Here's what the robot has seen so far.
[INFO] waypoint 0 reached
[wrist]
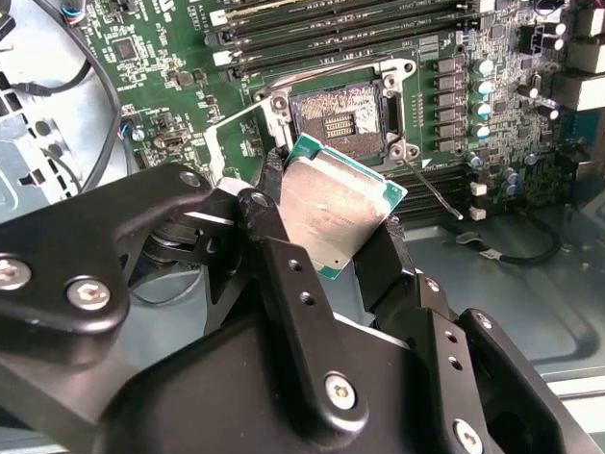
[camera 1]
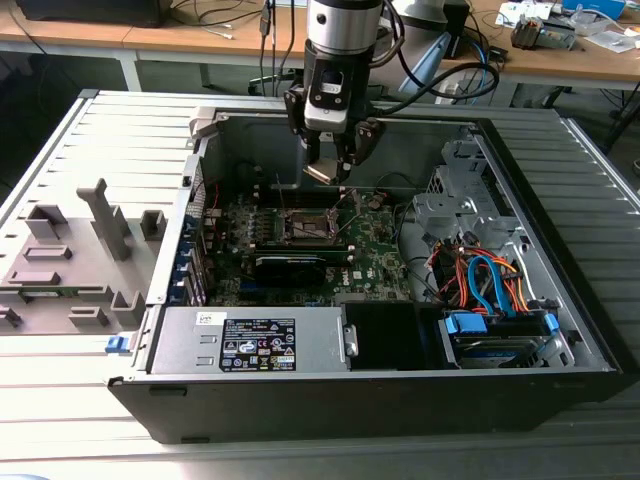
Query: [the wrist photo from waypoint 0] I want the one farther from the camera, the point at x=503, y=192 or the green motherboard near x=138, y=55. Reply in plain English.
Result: Of the pair the point at x=503, y=192 and the green motherboard near x=138, y=55, the one farther out is the point at x=503, y=192.
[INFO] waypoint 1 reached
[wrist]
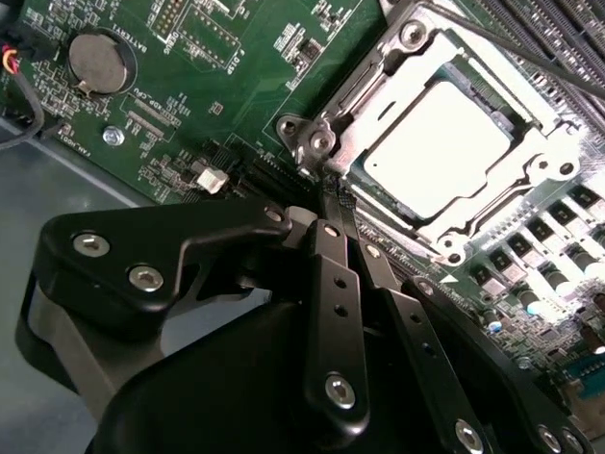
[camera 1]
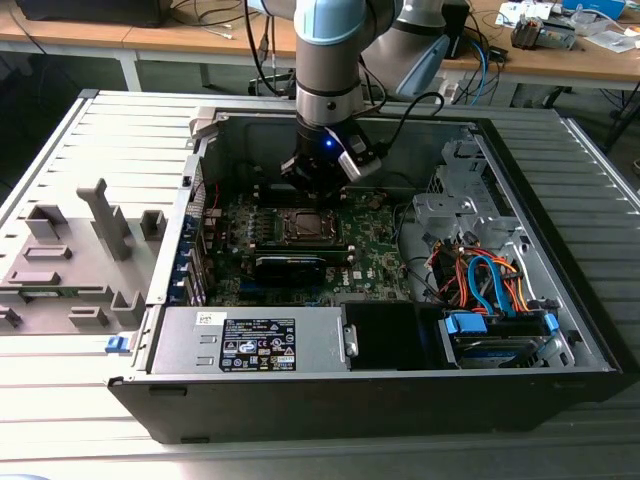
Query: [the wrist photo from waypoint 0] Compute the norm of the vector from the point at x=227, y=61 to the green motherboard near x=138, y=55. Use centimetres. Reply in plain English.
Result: Straight-line distance, the point at x=227, y=61 to the green motherboard near x=138, y=55: 6.1 cm.
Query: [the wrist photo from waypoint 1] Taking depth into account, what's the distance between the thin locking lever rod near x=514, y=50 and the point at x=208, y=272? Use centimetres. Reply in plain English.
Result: In the real scene, the thin locking lever rod near x=514, y=50 and the point at x=208, y=272 are separated by 12.2 cm, point to point.
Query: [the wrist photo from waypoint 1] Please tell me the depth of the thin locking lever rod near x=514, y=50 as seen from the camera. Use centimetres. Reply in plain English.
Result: From where the picture was taken, the thin locking lever rod near x=514, y=50 is about 12.6 cm away.
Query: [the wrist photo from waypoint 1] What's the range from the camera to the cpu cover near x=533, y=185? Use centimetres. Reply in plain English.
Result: As far as I can tell, the cpu cover near x=533, y=185 is 14.7 cm from the camera.
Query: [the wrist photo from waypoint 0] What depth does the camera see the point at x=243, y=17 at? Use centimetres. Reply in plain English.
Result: The point at x=243, y=17 sits 21.7 cm from the camera.
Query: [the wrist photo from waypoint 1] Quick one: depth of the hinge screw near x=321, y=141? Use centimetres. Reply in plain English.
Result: In camera coordinates, the hinge screw near x=321, y=141 has a depth of 14.2 cm.
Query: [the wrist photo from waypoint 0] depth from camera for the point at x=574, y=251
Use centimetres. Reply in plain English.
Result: From where the picture was taken, the point at x=574, y=251 is about 23.8 cm away.
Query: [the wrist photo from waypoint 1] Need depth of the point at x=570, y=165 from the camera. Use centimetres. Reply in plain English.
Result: The distance from the camera to the point at x=570, y=165 is 14.8 cm.
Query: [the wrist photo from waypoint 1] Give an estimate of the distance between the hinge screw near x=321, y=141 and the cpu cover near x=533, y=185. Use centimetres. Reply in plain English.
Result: In the real scene, the hinge screw near x=321, y=141 and the cpu cover near x=533, y=185 are separated by 8.4 cm, point to point.
